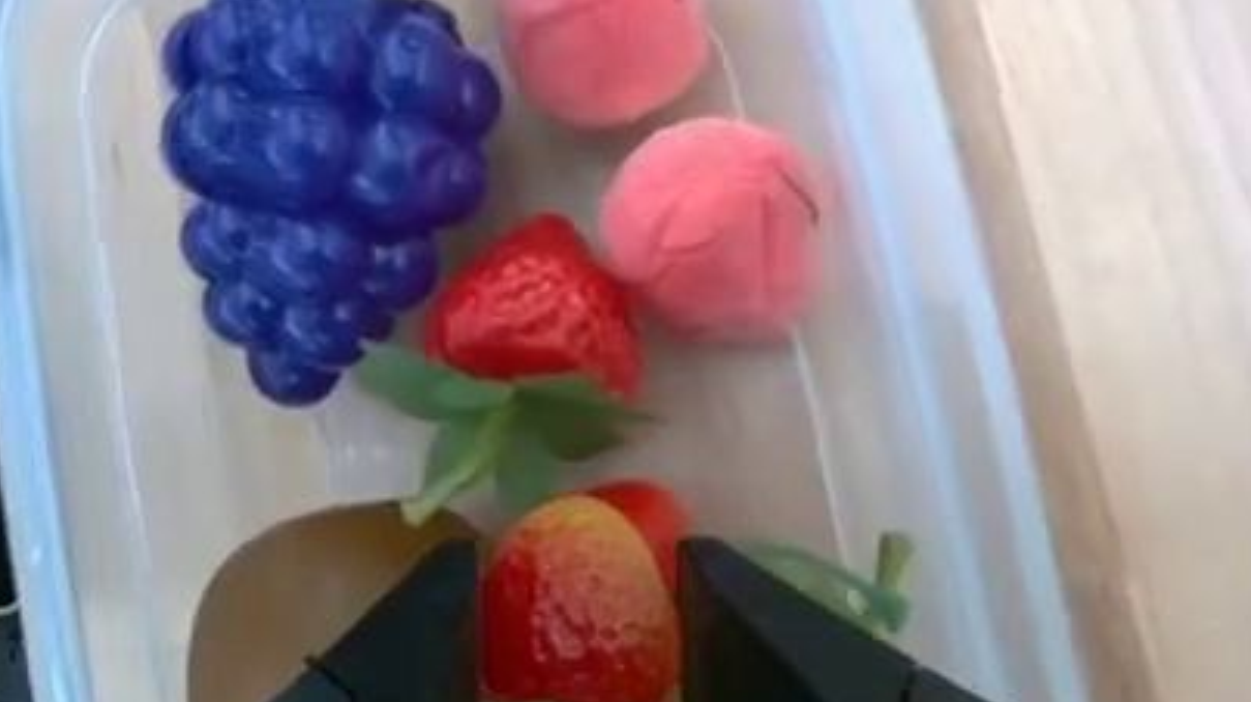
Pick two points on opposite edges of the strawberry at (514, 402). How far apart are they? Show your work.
Physical size ≈ 2.9 cm
Opposite edges: (434, 299), (560, 461)
Size in the image = √((560 − 434)² + (461 − 299)²) = 205 px
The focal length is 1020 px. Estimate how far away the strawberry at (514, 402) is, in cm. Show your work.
Distance from the camera = focal length × physical size ÷ size in the image = 1020 × 2.9 ÷ 205 = 14.4 cm
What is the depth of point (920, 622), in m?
0.142
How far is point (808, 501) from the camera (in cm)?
14.8
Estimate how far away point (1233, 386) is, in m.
0.129
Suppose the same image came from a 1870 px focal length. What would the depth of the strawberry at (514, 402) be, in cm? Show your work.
Distance from the camera = focal length × physical size ÷ size in the image = 1870 × 2.9 ÷ 205 = 26.5 cm
